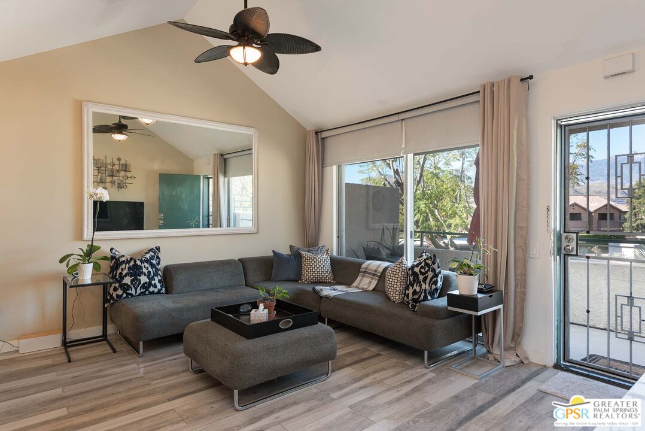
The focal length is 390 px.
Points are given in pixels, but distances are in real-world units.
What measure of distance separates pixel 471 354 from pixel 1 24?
14.9ft

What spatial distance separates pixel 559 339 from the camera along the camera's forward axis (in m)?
3.35

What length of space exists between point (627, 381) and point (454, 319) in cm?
129

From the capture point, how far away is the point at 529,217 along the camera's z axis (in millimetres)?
3398

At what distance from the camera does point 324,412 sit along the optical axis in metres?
2.56

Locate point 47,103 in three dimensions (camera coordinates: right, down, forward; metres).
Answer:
(-2.66, -1.08, 3.81)

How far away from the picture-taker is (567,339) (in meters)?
3.36

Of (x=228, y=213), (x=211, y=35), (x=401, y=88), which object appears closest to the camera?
(x=211, y=35)

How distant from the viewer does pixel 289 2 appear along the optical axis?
3764 millimetres

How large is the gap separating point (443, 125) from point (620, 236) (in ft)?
6.00

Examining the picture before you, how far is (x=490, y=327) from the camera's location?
351 centimetres

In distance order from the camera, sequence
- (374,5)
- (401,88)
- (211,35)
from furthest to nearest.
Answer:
(401,88) > (374,5) > (211,35)

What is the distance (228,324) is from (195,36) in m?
3.55

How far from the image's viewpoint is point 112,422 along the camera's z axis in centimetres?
243

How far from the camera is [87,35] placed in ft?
12.5

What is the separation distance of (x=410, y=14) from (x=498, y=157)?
4.74 feet

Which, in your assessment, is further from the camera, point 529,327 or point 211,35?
point 529,327

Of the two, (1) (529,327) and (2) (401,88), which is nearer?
(1) (529,327)

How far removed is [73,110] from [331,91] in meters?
2.77

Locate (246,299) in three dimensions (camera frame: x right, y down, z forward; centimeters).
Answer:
(-80, 89, 416)

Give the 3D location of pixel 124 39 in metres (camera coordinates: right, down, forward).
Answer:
(-2.12, -1.88, 4.22)

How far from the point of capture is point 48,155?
381 cm

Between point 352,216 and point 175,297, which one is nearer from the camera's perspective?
point 175,297
